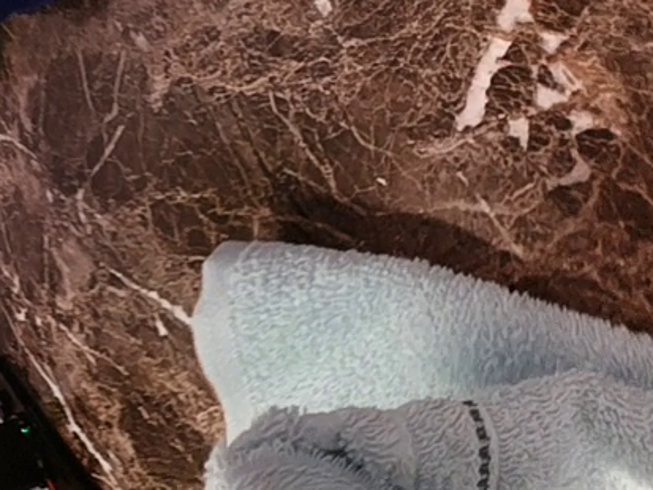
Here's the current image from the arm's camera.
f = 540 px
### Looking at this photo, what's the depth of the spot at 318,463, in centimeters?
9.3 centimeters

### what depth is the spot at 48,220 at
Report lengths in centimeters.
30.0 centimeters

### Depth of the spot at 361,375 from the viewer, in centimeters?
15.1 centimeters

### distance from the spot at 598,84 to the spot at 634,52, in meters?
0.012 meters

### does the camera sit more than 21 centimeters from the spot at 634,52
no

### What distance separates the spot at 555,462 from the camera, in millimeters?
106 millimeters

